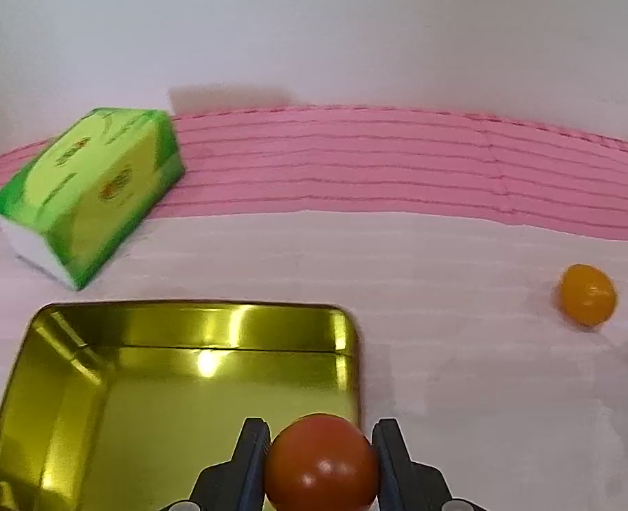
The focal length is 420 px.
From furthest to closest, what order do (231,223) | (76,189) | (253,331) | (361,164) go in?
(361,164), (231,223), (76,189), (253,331)

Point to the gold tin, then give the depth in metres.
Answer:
(186, 329), 0.207 metres

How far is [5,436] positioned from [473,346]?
0.832 feet

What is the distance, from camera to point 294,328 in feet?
0.648

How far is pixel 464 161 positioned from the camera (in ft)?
1.070

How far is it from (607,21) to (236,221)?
1.221 feet

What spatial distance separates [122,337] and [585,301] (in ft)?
0.872

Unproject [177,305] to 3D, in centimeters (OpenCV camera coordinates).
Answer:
(-6.4, 2.2, 19.2)

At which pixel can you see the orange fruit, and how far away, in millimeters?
(588, 294), 208 millimeters

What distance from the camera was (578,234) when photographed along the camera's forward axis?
27.2 cm

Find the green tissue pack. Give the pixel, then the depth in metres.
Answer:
(88, 193), 0.248 metres

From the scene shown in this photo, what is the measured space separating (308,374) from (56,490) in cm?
15.5

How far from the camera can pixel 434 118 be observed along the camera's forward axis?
0.366 metres

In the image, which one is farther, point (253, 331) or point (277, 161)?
point (277, 161)

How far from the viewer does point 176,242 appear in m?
0.287

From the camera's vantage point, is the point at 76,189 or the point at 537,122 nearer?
the point at 76,189

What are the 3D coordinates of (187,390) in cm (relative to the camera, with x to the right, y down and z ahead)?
(-6.8, 7.0, 20.9)

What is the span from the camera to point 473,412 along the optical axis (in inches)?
7.62

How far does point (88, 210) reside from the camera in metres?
0.252

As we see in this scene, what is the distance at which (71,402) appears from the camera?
0.205m
